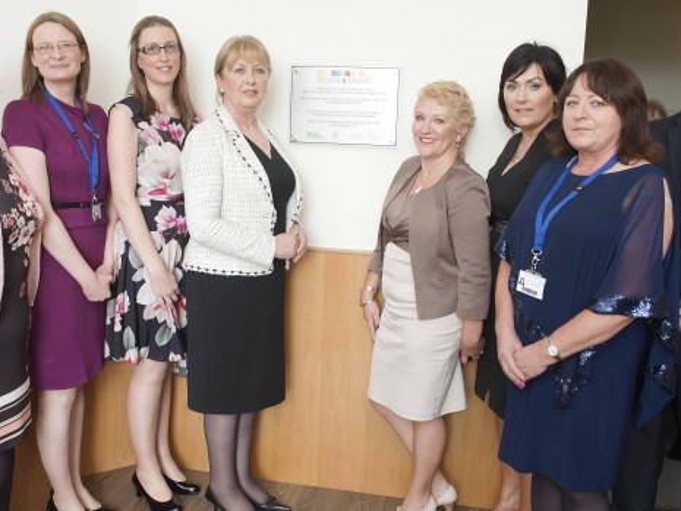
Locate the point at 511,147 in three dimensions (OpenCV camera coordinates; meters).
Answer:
(0.63, -0.40, 2.30)

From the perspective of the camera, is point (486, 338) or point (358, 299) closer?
point (486, 338)

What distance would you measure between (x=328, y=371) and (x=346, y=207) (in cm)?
73

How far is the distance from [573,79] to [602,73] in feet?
0.30

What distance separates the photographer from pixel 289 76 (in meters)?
2.63

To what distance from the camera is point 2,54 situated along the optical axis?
240 centimetres

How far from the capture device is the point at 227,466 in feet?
8.00

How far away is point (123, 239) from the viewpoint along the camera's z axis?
2.34 meters

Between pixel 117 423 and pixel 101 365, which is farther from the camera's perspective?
pixel 117 423

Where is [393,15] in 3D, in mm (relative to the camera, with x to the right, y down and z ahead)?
(213, -970, 2516)

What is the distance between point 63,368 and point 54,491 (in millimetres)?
521

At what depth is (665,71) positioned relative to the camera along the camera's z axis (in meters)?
5.32

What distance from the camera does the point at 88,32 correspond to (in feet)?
8.74

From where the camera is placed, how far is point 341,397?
2.77 m

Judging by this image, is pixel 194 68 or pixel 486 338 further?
pixel 194 68

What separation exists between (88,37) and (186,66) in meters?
0.46

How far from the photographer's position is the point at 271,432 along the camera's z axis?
286cm

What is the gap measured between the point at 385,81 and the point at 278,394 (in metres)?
1.34

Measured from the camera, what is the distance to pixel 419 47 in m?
2.51

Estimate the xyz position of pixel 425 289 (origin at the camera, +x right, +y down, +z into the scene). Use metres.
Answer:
(0.30, 0.12, 2.20)

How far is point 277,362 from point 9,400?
959mm
